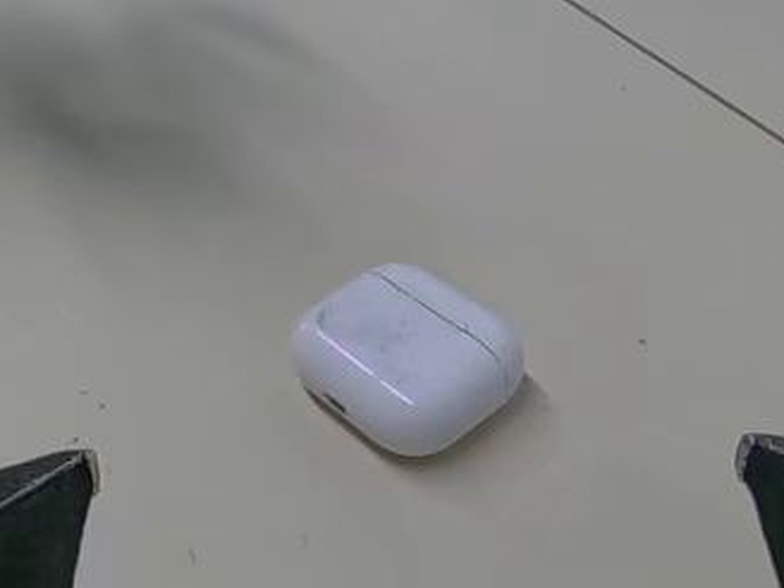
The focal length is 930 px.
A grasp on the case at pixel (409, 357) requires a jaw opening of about 49 mm.
